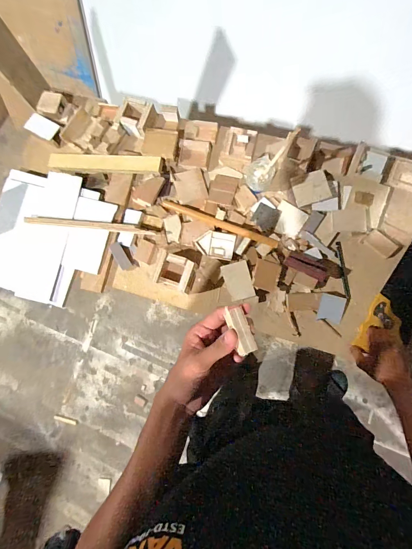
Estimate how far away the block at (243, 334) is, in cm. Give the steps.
Edges: (230, 306), (249, 354)
Real size ~ 6.0 cm
Size in pixels = sqrt((249 - 230)**2 + (354 - 306)**2) = 52 px
Focal length ~ 280 px
Depth = focal length * real size / size in pixels = 280 * 6.0 / 52 = 32.3 cm
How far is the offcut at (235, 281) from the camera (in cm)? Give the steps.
Edges: (233, 262), (244, 301)
Real size ~ 10.3 cm
Size in pixels = sqrt((244 - 233)**2 + (301 - 262)**2) = 41 px
Depth = focal length * real size / size in pixels = 280 * 10.3 / 41 = 70.3 cm
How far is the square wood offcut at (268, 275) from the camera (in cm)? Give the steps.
Edges: (270, 260), (261, 290)
Real size ~ 7.8 cm
Size in pixels = sqrt((270 - 261)**2 + (290 - 260)**2) = 31 px
Depth = focal length * real size / size in pixels = 280 * 7.8 / 31 = 70.5 cm
